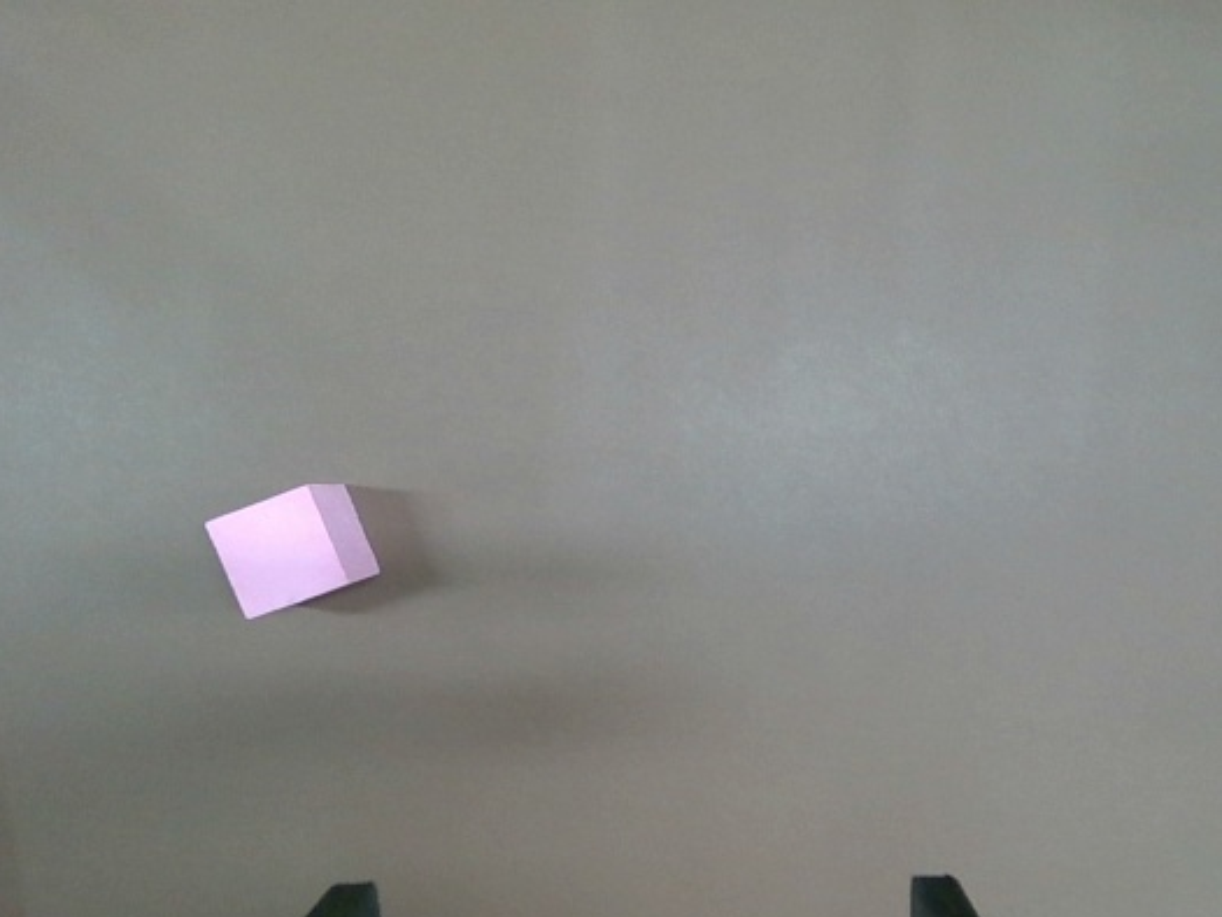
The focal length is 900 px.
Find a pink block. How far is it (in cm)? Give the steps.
Position in the image: (296, 545)
Edge pixels: (227, 572), (360, 522)
Span in the image = √((360 − 227)² + (572 − 522)²) = 142 px
Physical span ≈ 7.7 cm
Distance from the camera = focal length × physical span ÷ span in the image = 900 × 7.7 ÷ 142 = 48.8 cm
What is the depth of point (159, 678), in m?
0.56
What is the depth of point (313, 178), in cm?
53.6
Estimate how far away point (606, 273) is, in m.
0.55
